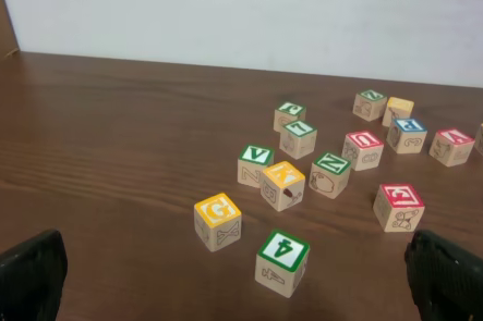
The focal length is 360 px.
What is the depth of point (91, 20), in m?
0.632
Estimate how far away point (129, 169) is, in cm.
38.2
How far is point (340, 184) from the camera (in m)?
0.341
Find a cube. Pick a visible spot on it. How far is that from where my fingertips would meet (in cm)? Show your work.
Where the fingertips would meet: pixel (229, 250), depth ≈ 9.5 cm
Cube: pixel (282, 254), depth ≈ 25.6 cm
Forward = object depth − fingertip depth = 25.6 − 9.5 = 16.1 cm
Right of the fingertips ≈ 3.7 cm
Down from the fingertips ≈ 6.0 cm
Distance = √(forward² + right² + down²) = √(16.1² + 3.7² + 6.0²) = 17.6 cm
